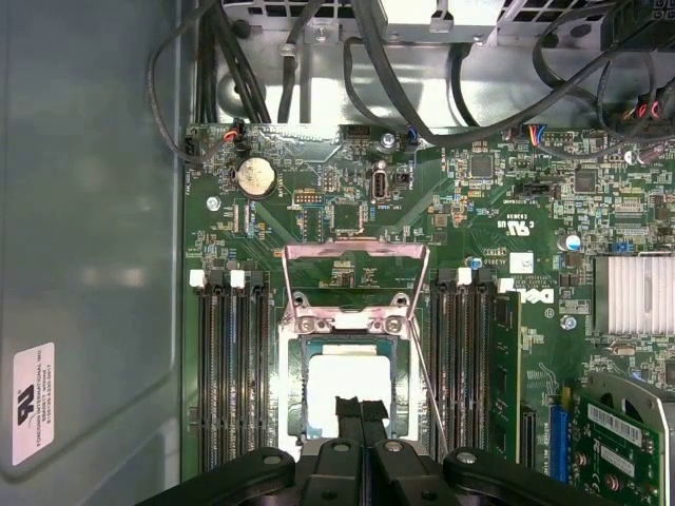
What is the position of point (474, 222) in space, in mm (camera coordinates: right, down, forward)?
(76, -19, 230)

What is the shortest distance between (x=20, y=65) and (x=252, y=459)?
0.386 ft

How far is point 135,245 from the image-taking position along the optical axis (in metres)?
0.178

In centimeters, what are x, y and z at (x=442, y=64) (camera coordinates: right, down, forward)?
(6.2, -11.4, 24.4)

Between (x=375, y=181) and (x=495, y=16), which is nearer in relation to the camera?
(x=495, y=16)

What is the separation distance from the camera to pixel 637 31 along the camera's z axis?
17.1 centimetres

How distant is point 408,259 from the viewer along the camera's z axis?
230mm

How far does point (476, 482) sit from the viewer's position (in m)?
0.097

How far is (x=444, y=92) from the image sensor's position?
0.244 meters

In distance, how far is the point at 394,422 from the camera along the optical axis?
0.226m

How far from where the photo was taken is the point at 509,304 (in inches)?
8.06

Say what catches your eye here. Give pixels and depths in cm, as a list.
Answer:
- green motherboard [317,211]: 22.9 cm
- square black socket [301,369]: 22.6 cm
- cpu [343,373]: 22.0 cm

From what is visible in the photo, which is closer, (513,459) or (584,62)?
(513,459)

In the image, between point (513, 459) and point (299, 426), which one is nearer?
point (513, 459)

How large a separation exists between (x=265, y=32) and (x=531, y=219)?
188mm

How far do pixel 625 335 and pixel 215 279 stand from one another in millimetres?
225

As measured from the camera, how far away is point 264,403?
0.744 ft

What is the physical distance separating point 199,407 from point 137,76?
0.544ft
